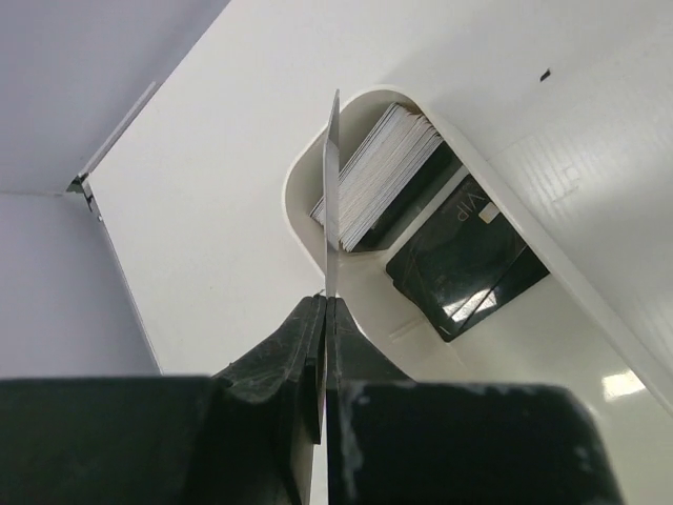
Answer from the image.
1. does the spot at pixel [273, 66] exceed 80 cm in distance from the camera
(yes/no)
no
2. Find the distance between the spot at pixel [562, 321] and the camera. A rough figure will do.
24 cm
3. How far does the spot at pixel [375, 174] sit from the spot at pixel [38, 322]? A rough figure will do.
41 cm
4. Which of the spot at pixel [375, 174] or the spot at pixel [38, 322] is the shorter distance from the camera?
the spot at pixel [375, 174]
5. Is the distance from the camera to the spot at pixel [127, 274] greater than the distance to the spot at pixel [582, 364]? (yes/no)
yes
